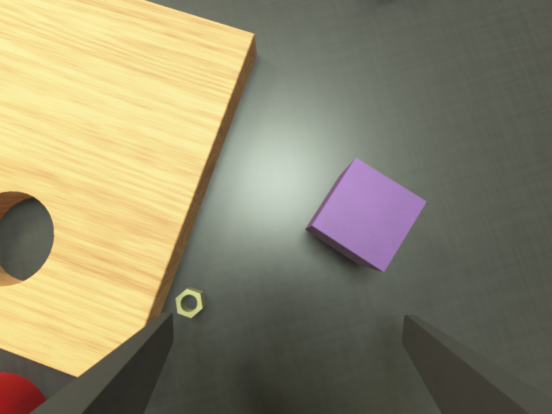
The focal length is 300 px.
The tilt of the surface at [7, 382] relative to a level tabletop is 82°.
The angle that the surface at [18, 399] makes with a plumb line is 8°.
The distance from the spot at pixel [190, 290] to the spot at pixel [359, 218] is 4 inches.
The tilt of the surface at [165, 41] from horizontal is 0°.
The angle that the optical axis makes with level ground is 83°.
